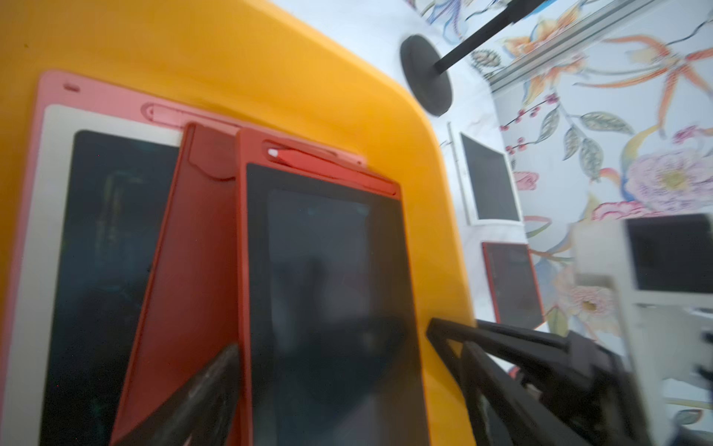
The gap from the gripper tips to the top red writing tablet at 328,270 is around 52 mm.
